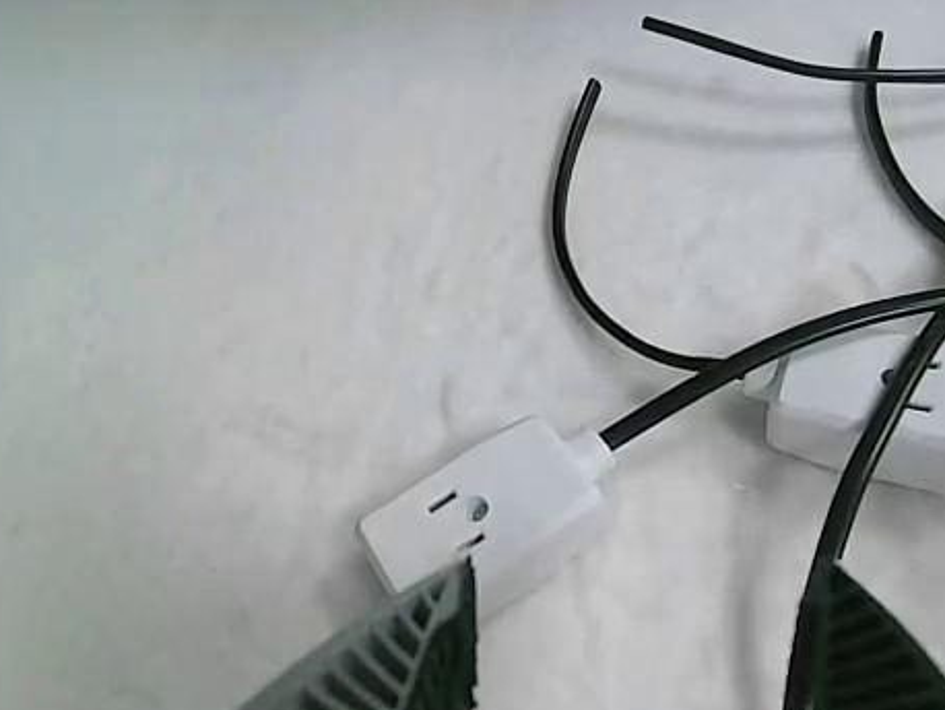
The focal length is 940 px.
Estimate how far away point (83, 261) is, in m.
0.236
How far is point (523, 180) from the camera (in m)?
0.235
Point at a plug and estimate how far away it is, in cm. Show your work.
Location: (510, 508)
Opposite edges: (392, 591), (606, 448)
Span in pixels = √((606 - 392)² + (591 - 448)²) = 257 px
True span ≈ 5.0 cm
Distance = focal length · true span / span in pixels = 940 · 5.0 / 257 = 18.3 cm
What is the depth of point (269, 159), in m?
0.245
